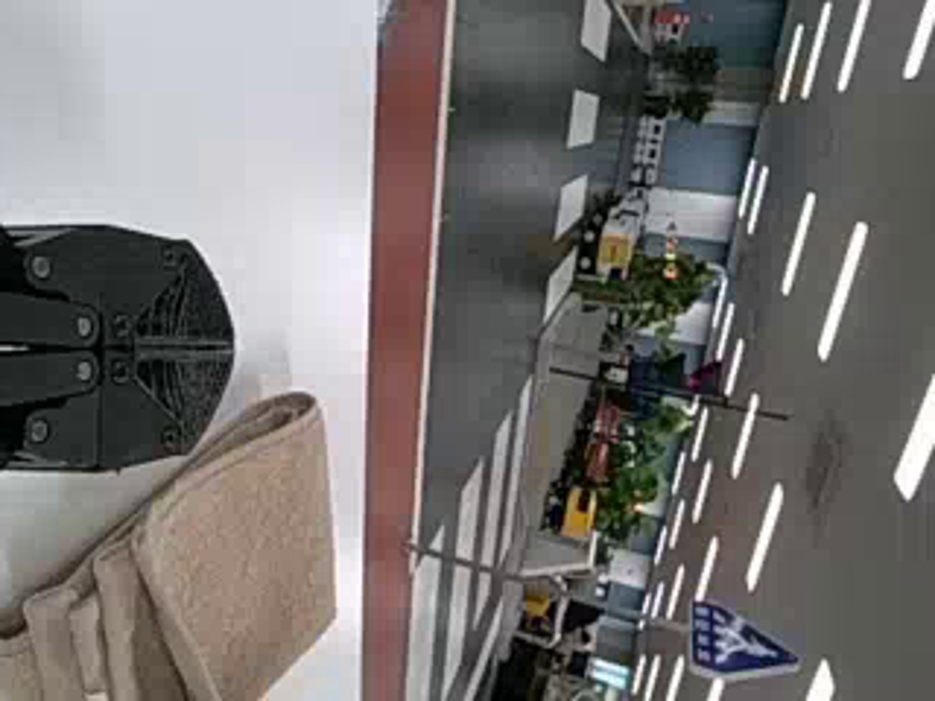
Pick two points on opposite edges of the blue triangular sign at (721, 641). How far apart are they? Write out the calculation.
Real span ≈ 42.3 cm
Opposite edges: (691, 641), (775, 641)
Apparent span = 775 − 691 = 84 px
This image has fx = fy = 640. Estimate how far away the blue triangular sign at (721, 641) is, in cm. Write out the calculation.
Distance = focal length × real span / apparent span = 640 × 42.3 / 84 = 322.3 cm
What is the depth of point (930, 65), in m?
4.74
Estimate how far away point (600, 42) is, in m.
7.02
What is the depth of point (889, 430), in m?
4.19
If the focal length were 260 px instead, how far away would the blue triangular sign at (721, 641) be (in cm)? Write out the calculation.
Distance = focal length × real span / apparent span = 260 × 42.3 / 84 = 130.9 cm
